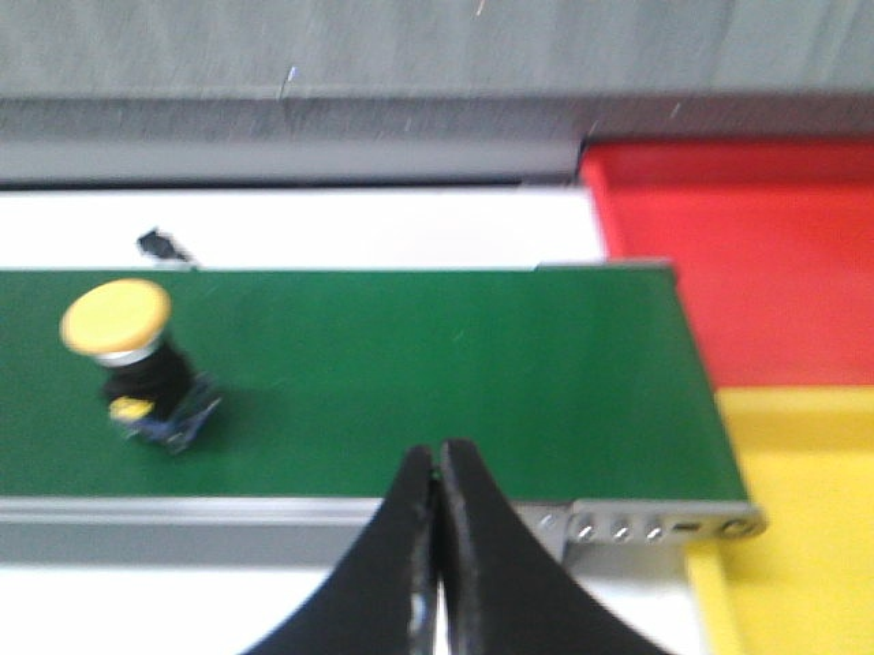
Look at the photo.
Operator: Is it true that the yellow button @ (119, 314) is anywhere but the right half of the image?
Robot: Yes
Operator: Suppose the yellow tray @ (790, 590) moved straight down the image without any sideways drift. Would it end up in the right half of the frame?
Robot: Yes
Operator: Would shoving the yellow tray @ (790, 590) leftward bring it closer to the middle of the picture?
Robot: Yes
